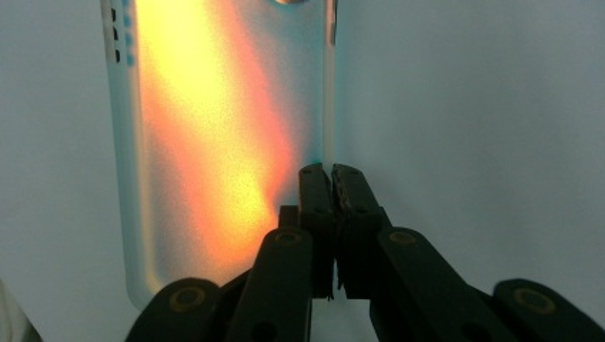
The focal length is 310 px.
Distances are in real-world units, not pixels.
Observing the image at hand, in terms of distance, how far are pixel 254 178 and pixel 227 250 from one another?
0.03 meters

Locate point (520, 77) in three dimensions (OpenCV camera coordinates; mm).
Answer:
(78, -33, 110)

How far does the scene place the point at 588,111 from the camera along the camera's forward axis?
0.11m

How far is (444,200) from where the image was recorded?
0.12 m

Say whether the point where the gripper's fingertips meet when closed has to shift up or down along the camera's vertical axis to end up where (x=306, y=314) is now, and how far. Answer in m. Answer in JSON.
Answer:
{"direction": "down", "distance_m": 0.016}

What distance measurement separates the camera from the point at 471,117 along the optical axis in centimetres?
11.4

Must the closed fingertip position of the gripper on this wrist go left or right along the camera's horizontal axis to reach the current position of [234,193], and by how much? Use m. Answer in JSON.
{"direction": "left", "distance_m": 0.035}

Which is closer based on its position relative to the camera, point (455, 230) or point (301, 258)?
point (301, 258)

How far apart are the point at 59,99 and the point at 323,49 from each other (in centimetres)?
10.5

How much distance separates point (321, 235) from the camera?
0.245 feet

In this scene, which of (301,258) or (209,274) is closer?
(301,258)

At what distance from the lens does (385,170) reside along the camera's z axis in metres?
0.12

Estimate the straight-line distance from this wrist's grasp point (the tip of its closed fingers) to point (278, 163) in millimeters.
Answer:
21

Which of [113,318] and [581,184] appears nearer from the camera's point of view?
[581,184]

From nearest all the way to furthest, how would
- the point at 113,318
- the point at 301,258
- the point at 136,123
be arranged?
the point at 301,258 → the point at 136,123 → the point at 113,318

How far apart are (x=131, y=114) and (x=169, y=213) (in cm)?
3.7

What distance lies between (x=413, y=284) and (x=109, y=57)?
4.96 inches

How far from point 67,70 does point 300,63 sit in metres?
0.09

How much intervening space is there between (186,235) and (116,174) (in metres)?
0.04

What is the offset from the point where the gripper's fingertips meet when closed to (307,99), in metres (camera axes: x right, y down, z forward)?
(-0.007, -0.033, 0.003)

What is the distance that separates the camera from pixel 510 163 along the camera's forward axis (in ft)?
0.38

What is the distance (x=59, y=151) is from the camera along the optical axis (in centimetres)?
12.4

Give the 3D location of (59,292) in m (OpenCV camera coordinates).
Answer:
(-0.106, 0.054, 0.135)

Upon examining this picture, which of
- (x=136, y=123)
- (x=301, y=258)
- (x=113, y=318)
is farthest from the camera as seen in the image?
(x=113, y=318)

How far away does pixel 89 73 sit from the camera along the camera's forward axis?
11.9 centimetres

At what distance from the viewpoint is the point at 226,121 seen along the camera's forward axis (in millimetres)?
118

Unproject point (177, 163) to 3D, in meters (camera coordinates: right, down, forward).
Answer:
(-0.049, -0.003, 0.122)
